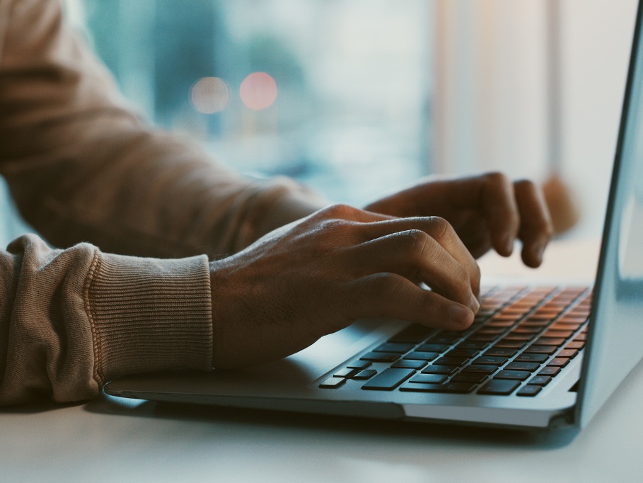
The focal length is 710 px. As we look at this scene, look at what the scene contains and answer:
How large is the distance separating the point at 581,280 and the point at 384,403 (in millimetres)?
581

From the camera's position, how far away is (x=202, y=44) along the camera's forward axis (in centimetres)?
400

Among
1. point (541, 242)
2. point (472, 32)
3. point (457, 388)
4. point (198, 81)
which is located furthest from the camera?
point (198, 81)

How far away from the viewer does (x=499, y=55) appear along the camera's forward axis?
267 centimetres

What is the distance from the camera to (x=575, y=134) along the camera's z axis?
8.92ft

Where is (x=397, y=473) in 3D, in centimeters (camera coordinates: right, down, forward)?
(4, 11, 34)

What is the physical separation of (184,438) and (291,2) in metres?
3.98

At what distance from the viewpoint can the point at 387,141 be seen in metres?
4.36

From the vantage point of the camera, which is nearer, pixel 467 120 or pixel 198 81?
pixel 467 120

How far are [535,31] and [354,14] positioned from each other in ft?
5.37

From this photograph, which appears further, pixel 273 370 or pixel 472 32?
pixel 472 32

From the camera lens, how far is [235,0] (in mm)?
3995

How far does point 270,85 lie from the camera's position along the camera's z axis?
421 cm

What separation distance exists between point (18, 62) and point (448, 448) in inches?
36.0

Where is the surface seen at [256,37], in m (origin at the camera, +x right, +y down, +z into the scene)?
(-0.38, -1.18, 4.11)

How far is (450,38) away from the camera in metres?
2.66

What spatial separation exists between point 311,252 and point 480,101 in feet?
7.69

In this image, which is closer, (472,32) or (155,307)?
(155,307)

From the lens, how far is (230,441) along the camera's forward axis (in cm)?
39

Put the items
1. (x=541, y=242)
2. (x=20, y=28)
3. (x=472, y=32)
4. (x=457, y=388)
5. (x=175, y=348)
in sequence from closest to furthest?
(x=457, y=388) < (x=175, y=348) < (x=541, y=242) < (x=20, y=28) < (x=472, y=32)

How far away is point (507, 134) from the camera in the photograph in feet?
9.00

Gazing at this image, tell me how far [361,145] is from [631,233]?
405 centimetres

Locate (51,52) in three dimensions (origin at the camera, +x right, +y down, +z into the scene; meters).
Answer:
(-0.40, -0.28, 1.04)
